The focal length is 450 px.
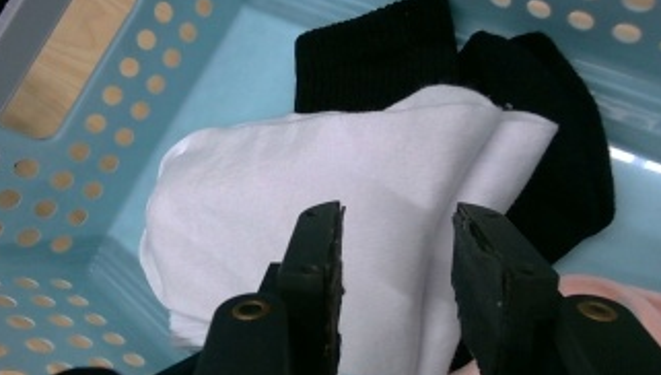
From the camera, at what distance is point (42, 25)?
183 mm

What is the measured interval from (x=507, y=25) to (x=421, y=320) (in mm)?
118

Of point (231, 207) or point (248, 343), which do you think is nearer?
point (248, 343)

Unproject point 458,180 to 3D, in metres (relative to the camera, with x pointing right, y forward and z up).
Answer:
(0.038, 0.130, 0.002)

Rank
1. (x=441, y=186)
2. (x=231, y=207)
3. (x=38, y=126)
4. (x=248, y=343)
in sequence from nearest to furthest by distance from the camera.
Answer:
(x=248, y=343), (x=441, y=186), (x=231, y=207), (x=38, y=126)

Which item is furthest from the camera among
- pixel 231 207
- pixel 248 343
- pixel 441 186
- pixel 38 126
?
pixel 38 126

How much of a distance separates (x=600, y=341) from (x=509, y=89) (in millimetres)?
106

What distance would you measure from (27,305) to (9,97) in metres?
0.08

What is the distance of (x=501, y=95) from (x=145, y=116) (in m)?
0.17

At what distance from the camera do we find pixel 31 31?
18.2 cm

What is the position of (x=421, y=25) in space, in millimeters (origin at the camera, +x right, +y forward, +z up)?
(36, 176, 63)

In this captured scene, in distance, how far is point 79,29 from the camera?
0.31 m

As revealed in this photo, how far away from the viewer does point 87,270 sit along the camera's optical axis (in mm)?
234

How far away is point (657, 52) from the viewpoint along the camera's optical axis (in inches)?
5.45

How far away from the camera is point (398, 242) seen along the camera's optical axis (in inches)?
5.02

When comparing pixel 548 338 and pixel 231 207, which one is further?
pixel 231 207

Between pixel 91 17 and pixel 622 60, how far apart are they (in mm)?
305

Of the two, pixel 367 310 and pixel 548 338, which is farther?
pixel 367 310

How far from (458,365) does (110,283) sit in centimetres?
17.7

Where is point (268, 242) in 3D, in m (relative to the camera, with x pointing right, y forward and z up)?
(-0.021, 0.154, -0.019)

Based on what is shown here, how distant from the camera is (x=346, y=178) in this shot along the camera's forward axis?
0.14 m

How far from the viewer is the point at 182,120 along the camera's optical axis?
239 millimetres

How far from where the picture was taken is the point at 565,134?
135 millimetres
